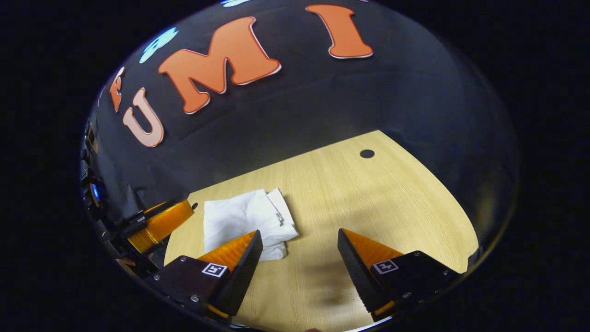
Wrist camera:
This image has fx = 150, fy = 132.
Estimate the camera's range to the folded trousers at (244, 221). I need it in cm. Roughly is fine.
About 39cm from the camera.
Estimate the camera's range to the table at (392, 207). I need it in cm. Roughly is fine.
About 30cm from the camera.
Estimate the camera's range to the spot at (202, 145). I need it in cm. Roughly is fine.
About 50cm from the camera.
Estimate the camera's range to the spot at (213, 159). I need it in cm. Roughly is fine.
About 56cm from the camera.
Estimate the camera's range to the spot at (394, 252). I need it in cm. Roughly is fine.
About 8cm from the camera.
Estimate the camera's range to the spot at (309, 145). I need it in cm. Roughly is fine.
About 59cm from the camera.
